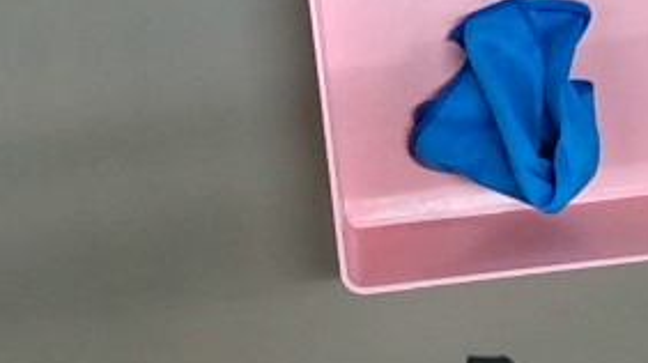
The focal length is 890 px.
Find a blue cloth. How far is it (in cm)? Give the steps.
Location: (511, 127)
Edges: (487, 185), (568, 0)
Apparent size = √((568 − 487)² + (185 − 0)²) = 202 px
Physical size ≈ 13.7 cm
Distance = focal length × physical size / apparent size = 890 × 13.7 / 202 = 60.4 cm
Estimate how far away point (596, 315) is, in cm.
64.7
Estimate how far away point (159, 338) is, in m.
0.657
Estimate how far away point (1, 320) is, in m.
0.659
